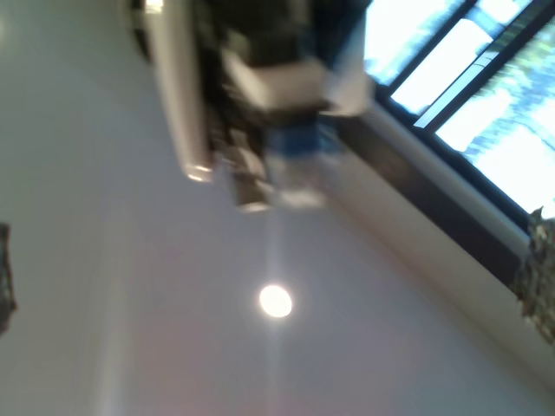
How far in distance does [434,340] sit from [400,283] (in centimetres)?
28.3

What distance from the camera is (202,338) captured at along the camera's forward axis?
1788mm

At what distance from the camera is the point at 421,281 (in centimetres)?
243.9

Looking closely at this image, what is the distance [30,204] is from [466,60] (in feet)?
6.70

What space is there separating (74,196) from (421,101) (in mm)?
1771

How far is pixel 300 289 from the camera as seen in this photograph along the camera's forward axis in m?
2.07

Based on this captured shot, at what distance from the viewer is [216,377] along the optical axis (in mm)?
1771

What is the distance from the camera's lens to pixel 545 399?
2.56 m

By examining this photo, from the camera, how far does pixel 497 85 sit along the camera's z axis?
2607 mm

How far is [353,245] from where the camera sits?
7.589 feet

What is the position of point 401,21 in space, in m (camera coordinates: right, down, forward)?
(0.615, -0.932, 2.605)

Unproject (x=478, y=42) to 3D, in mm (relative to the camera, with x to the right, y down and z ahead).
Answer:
(963, -806, 2532)

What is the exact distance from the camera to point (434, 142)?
2776 millimetres

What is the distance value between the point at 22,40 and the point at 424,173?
74.23 inches

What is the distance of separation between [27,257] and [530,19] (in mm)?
2338

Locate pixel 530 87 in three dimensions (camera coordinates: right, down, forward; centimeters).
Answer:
(123.0, -60.1, 257.3)

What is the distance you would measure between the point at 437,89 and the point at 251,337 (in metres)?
1.59

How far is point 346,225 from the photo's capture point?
7.664 ft

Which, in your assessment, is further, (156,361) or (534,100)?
(534,100)

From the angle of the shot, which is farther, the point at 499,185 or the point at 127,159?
the point at 499,185
